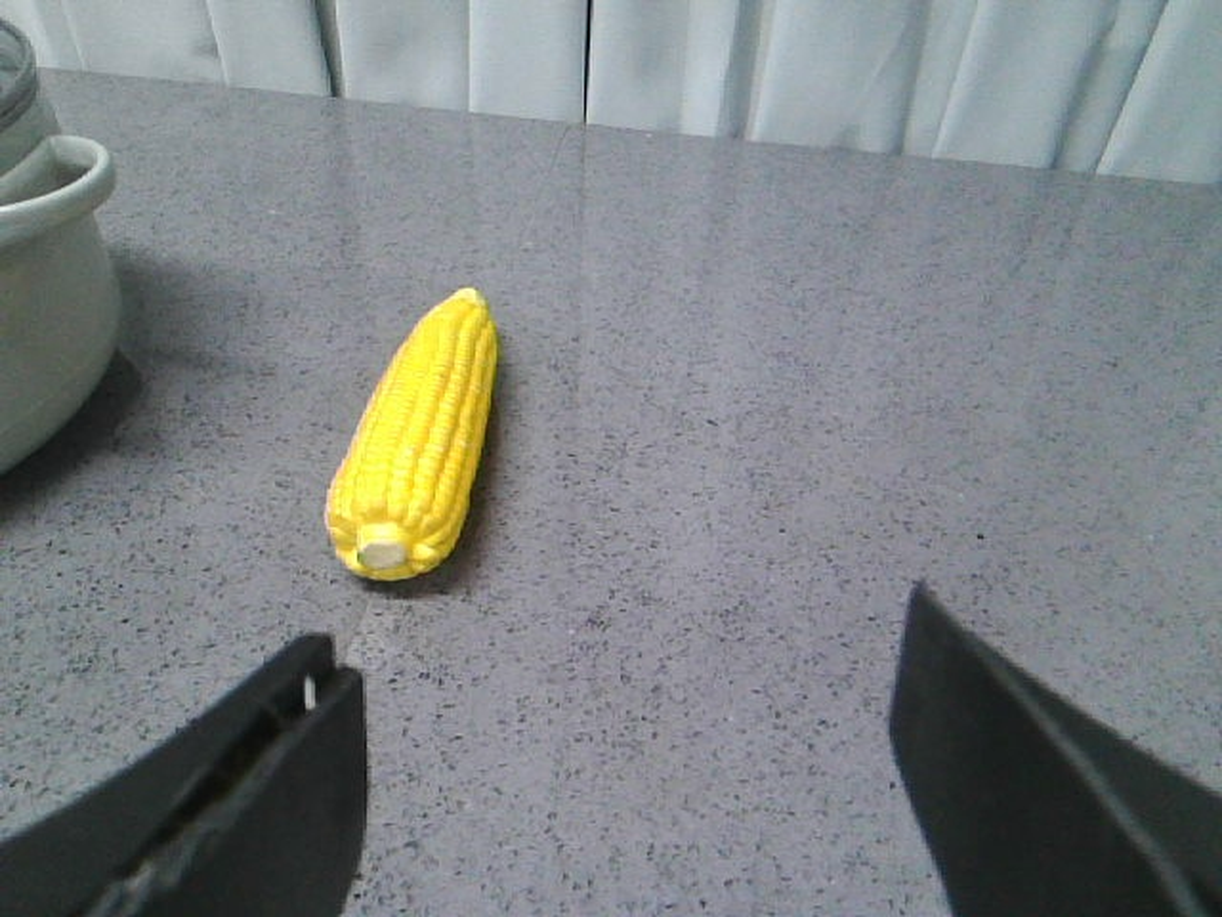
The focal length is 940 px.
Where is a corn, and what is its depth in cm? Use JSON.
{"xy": [401, 488], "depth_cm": 32.8}
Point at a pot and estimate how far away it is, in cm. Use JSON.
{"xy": [58, 276], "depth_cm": 36.2}
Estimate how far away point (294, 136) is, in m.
0.677
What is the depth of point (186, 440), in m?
0.413
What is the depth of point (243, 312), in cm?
49.5
